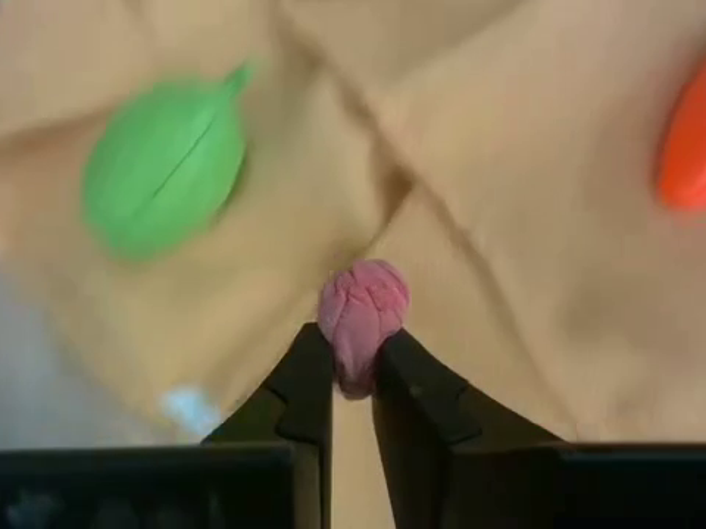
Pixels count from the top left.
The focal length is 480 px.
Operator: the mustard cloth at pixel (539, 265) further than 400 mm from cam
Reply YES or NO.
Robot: NO
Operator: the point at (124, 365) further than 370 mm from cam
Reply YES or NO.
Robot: NO
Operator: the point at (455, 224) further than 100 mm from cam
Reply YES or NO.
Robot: YES
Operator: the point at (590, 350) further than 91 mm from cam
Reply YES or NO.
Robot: YES
